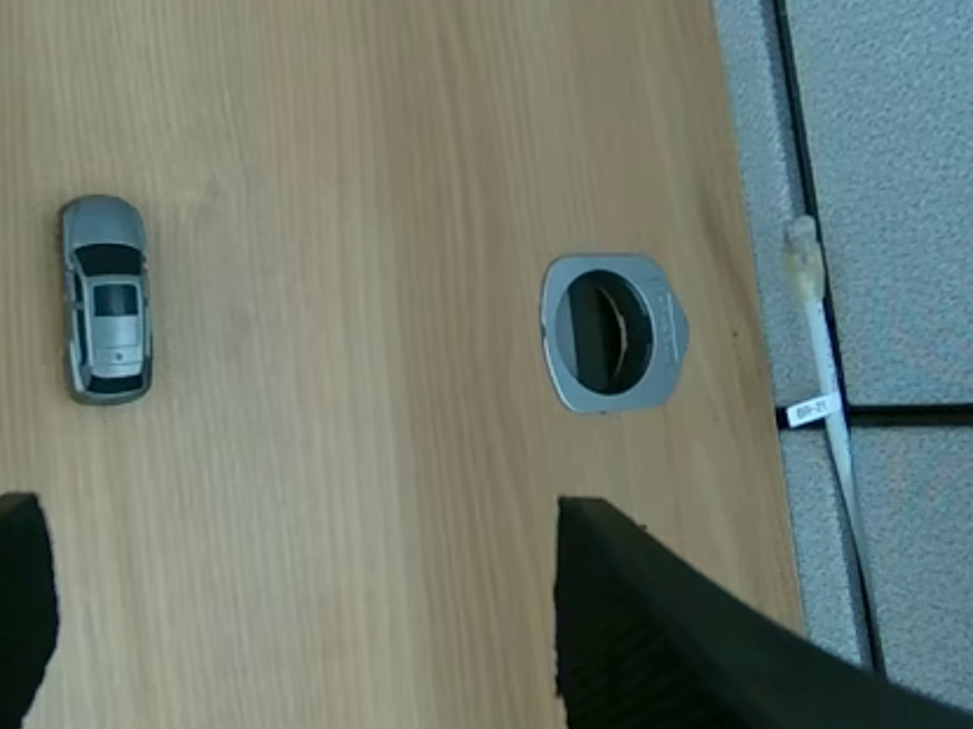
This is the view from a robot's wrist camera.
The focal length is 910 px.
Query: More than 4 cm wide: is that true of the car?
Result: no
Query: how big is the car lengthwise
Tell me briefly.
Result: 6.9 cm end to end.
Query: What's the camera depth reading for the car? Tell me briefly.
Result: Maybe 28.7 cm.
